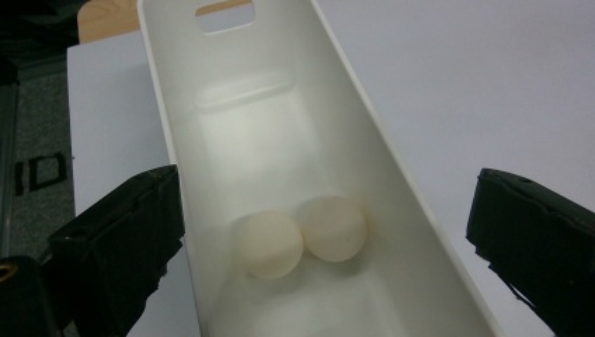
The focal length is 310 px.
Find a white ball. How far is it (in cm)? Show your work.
Pixel: (271, 242)
Edges: (270, 211), (270, 278)
Size in the image = 278 − 211 = 67 px
Physical size ≈ 4.0 cm
Depth = focal length × physical size / size in the image = 310 × 4.0 / 67 = 18.5 cm
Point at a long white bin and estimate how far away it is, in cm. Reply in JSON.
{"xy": [278, 143], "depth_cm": 24.1}
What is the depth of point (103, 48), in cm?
28.8
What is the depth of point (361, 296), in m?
0.194
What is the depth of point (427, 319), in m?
0.149
